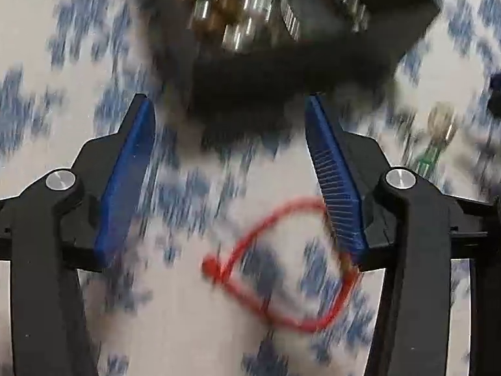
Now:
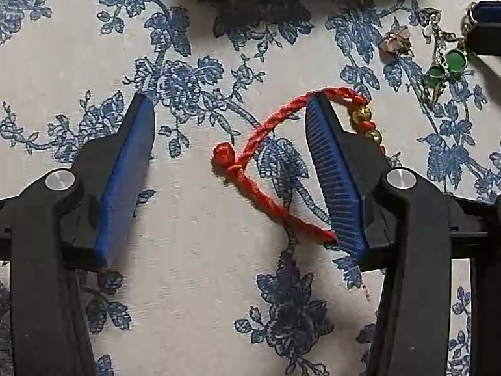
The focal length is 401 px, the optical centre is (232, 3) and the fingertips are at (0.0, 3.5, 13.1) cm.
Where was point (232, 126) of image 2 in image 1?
[218, 237]
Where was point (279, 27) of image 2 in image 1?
[262, 138]
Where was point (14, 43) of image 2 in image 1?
[17, 160]
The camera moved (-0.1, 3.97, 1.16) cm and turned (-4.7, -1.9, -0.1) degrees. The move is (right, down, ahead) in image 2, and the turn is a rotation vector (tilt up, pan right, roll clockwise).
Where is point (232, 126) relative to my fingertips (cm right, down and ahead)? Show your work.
Same point in image 1: (218, 237)
Lens distortion: too large to triangulate
Depth ~ 14.1 cm
Right of the camera ~ 0.0 cm
Down from the camera ~ 4.5 cm
Offset = (right, down, depth) - fingertips = (0.0, 4.5, 14.1) - (0.0, 3.5, 13.1) = (0.0, 1.0, 1.0) cm
Would the fingertips close on that exact spot? maybe
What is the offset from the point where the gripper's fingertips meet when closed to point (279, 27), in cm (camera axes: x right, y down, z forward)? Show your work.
Same point in image 1: (262, 138)
Lens distortion: too large to triangulate
Depth ~ 17.1 cm
Right of the camera = (x - centre x) * depth / focal length = (279 - 232) * 17.1 / 401 = 2.0 cm
Down from the camera = (y - centre y) * depth / focal length = (27 - 3) * 17.1 / 401 = 1.0 cm
Offset = (right, down, depth) - fingertips = (2.0, 1.0, 17.1) - (0.0, 3.5, 13.1) = (2.0, -2.5, 4.0) cm
Would the fingertips close on that exact spot? no
